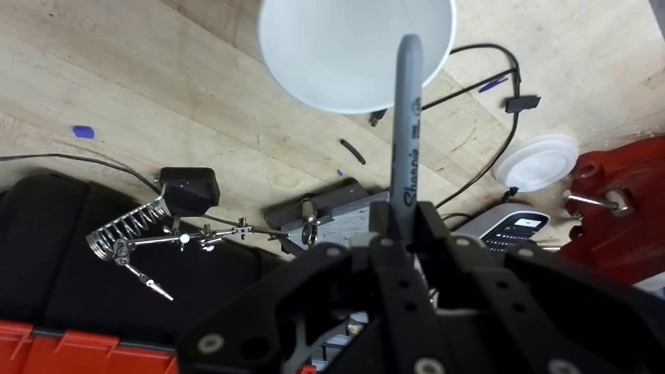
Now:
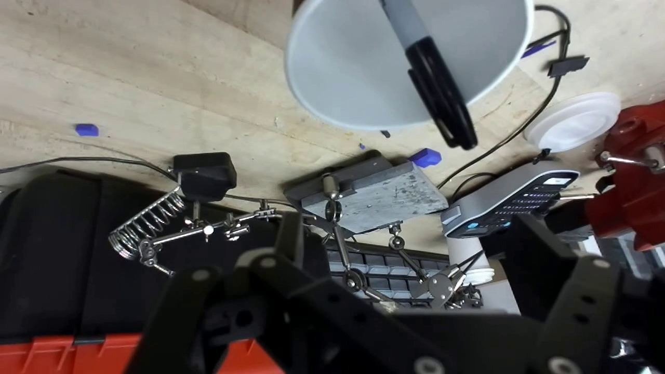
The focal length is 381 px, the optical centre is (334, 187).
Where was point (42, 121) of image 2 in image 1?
[44, 120]
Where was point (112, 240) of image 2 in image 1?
[90, 239]
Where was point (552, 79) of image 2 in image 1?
[510, 116]
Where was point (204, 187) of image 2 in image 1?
[187, 201]
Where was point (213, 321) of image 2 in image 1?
on the gripper
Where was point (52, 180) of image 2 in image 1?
[43, 179]
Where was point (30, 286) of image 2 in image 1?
[1, 273]
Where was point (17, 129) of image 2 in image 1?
[20, 126]
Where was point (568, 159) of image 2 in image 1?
[539, 205]
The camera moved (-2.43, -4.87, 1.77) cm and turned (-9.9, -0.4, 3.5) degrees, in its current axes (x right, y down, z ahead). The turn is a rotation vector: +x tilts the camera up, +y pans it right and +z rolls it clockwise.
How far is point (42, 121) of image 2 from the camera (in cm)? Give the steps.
Match in image 1: (44, 120)
Lens distortion: small
With the camera's turn undone = (44, 120) rotated by (9.9, 0.4, -3.5) degrees = (30, 69)
Parallax in y = 69 - 121 = -52 px
Pixels from centre = 69 - 187 = -118 px
Depth = (focal length * move down - pixels from centre * move ahead) / parallax = (381 * (-4.87) - (-118) * 1.77) / (-52) = (-1855.47 - (-208.86)) / (-52) = -1646.61 / (-52) = 31.7 cm
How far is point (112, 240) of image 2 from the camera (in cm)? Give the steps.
Match in image 1: (90, 239)
Lens distortion: small
With the camera's turn undone = (90, 239) rotated by (9.9, 0.4, -3.5) degrees = (98, 187)
Parallax in y = 187 - 240 = -53 px
Pixels from centre = 187 - 187 = 0 px
Depth = (focal length * move down - pixels from centre * move ahead) / parallax = (381 * (-4.87) - 0 * 1.77) / (-53) = (-1855.47 - 0) / (-53) = -1855.47 / (-53) = 35.0 cm
